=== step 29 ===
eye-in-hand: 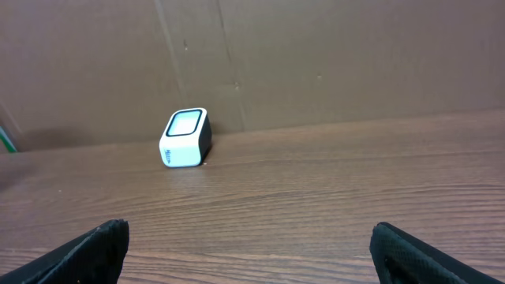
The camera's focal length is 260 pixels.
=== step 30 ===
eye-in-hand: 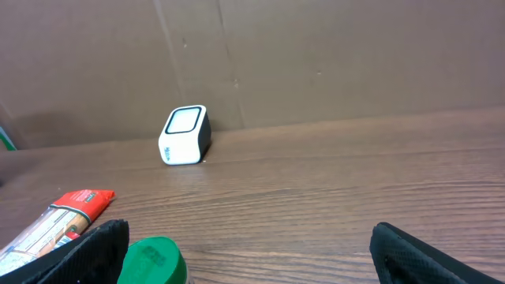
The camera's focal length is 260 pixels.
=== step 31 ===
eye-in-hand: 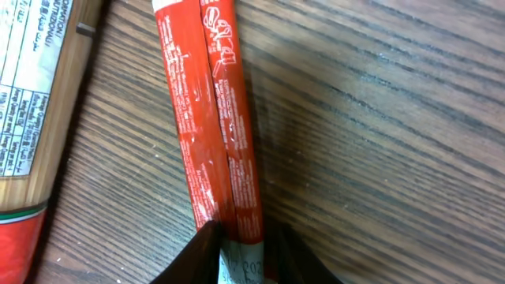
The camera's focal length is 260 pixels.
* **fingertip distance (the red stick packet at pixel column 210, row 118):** 0.05 m
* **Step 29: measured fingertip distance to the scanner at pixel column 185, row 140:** 0.45 m
